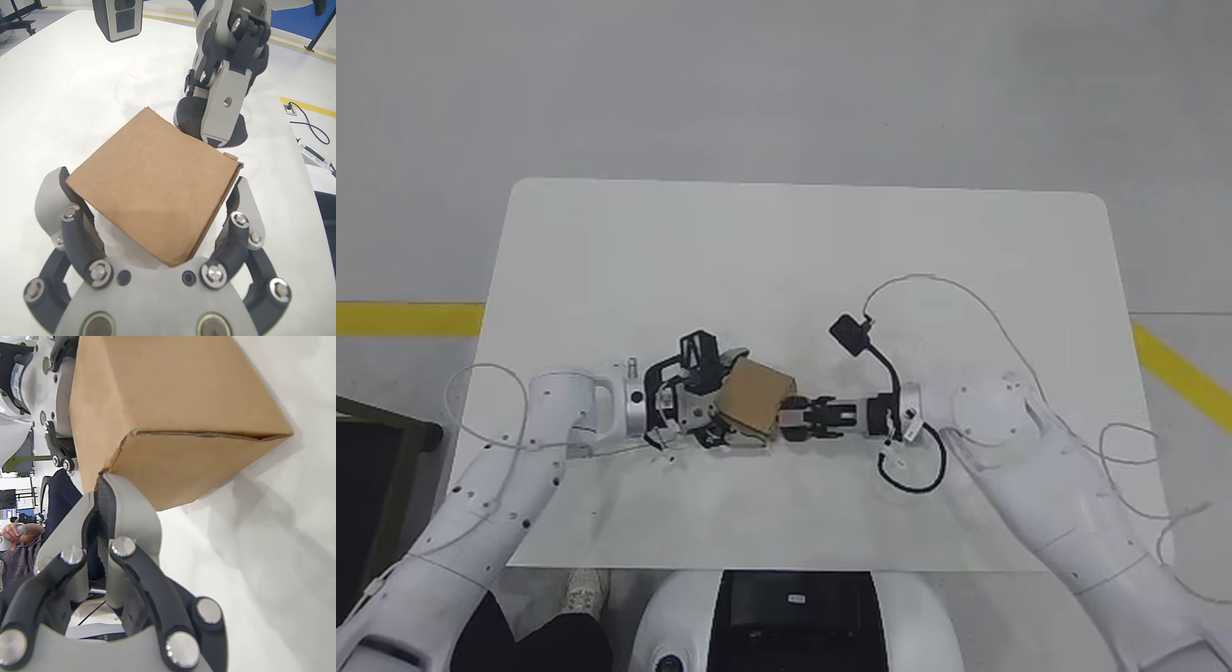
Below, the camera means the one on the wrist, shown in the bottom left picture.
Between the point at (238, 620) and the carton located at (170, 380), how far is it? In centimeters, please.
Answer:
About 15.1 cm, straight-line.
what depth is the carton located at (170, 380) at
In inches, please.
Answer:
It's 3.9 in away.
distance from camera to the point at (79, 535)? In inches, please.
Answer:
Around 3.7 in.
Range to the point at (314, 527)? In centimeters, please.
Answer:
About 11.7 cm from the camera.
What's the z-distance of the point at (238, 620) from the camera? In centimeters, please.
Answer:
The camera is 16.5 cm from the point at (238, 620).
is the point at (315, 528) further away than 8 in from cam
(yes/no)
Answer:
no
